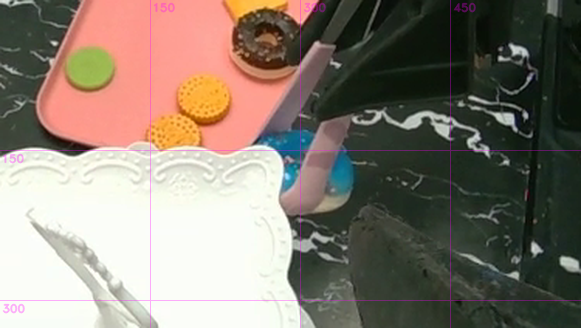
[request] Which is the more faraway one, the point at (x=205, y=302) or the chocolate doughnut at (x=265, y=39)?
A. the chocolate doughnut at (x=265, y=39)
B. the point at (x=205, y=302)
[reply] A. the chocolate doughnut at (x=265, y=39)
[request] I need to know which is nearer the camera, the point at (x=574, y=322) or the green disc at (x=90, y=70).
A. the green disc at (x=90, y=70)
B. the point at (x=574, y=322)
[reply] B. the point at (x=574, y=322)
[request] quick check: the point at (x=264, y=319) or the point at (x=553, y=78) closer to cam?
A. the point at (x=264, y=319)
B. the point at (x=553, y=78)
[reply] A. the point at (x=264, y=319)
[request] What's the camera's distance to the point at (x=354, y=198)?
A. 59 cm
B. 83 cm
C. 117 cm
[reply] A. 59 cm
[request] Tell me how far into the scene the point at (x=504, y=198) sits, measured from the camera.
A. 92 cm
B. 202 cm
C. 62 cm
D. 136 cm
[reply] C. 62 cm
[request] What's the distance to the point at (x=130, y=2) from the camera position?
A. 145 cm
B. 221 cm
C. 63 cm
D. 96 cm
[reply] C. 63 cm
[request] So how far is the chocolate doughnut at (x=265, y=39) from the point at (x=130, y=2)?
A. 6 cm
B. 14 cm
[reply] B. 14 cm
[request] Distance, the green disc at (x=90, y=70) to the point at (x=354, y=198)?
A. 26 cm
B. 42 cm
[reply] A. 26 cm
